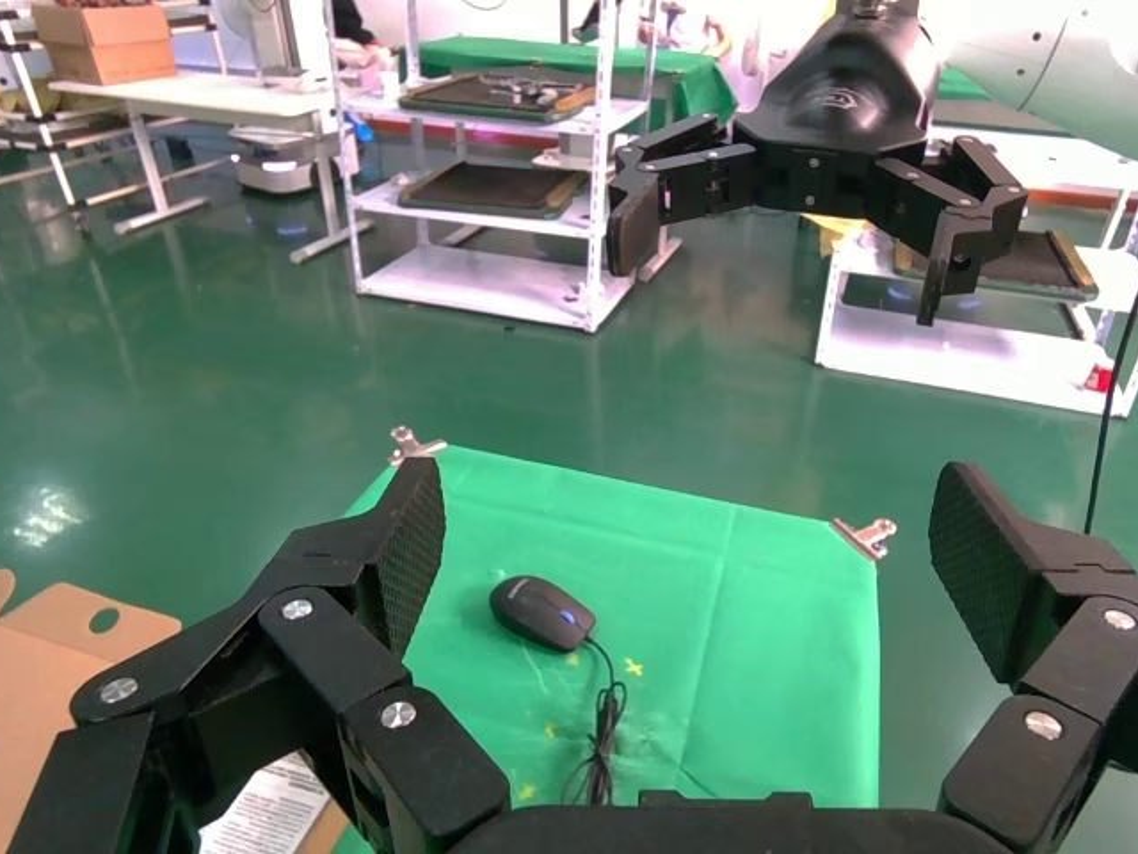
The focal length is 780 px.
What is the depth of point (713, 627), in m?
0.792
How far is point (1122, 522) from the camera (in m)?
2.032
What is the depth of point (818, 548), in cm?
90.3
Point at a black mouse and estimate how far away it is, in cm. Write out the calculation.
Pixel: (536, 609)
Endpoints: (497, 586), (584, 638)
Size in pixels = √((584 − 497)² + (638 − 586)²) = 101 px
Real size ≈ 10.0 cm
Distance from the camera = focal length × real size / size in pixels = 780 × 10.0 / 101 = 77.2 cm
